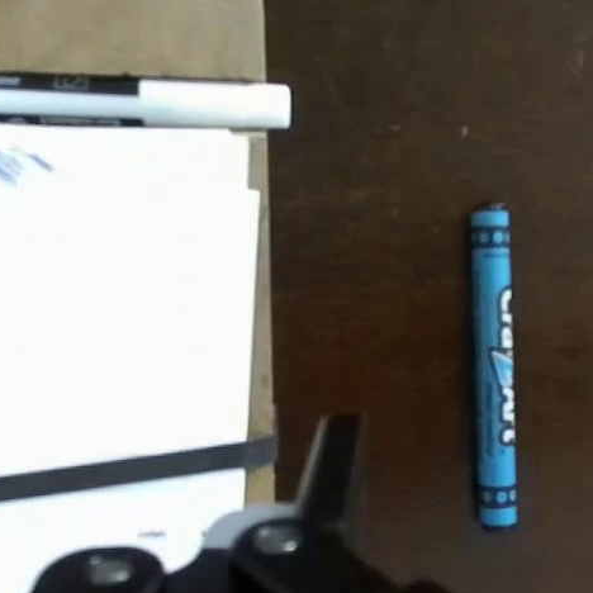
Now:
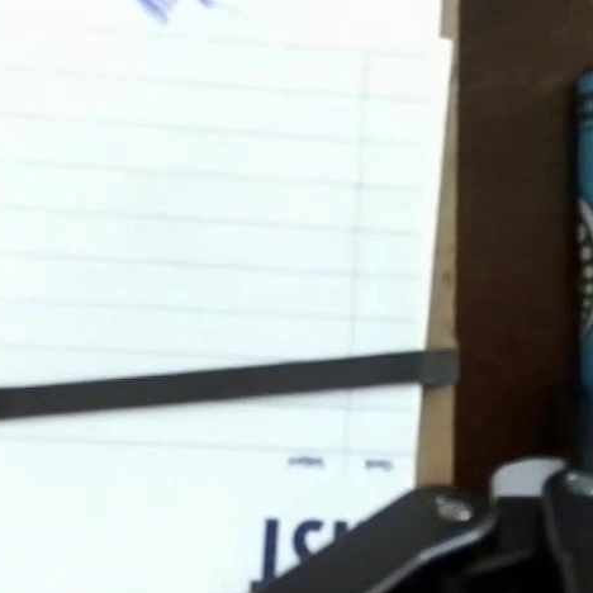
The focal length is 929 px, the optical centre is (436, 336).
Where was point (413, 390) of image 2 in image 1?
[238, 474]
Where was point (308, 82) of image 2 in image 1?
[139, 231]
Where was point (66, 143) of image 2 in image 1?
out of view
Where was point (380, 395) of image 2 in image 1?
[211, 479]
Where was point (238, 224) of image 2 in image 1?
[86, 350]
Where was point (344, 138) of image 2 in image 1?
[171, 275]
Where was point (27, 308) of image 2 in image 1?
out of view
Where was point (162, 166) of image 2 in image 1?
[20, 305]
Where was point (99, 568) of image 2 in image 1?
out of view
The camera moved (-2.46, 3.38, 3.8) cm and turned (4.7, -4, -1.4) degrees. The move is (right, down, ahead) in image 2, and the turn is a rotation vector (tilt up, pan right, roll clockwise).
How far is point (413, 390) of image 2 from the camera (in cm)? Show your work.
Same point in image 1: (238, 474)
Lens distortion: small
With the camera's turn undone = (238, 474) rotated by (-4.7, 4, 1.4) degrees = (298, 547)
Disparity in y = 547 - 390 = 157 px
Pixels from centre = 547 - 336 = 211 px
Depth = (focal length * move down - pixels from centre * move ahead) / disparity = (929 * 3.38 - 211 * 3.8) / 157 = (3140.02 - 801.8) / 157 = 2338.22 / 157 = 14.9 cm
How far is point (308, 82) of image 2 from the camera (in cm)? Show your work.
Same point in image 1: (139, 231)
Lens distortion: small
With the camera's turn undone = (139, 231) rotated by (-4.7, 4, 1.4) degrees = (212, 303)
Disparity in y = 303 - 82 = 221 px
Pixels from centre = 303 - 336 = -33 px
Depth = (focal length * move down - pixels from centre * move ahead) / disparity = (929 * 3.38 - (-33) * 3.8) / 221 = (3140.02 - (-125.4)) / 221 = 3265.42 / 221 = 14.8 cm
